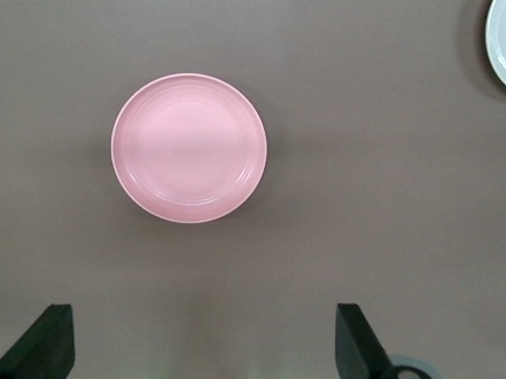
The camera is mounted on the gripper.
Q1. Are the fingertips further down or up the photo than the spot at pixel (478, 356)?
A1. up

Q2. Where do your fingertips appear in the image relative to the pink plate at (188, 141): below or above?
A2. below

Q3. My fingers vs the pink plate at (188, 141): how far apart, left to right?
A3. left by 50 millimeters

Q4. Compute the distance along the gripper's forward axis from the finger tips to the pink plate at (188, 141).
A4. about 425 millimeters

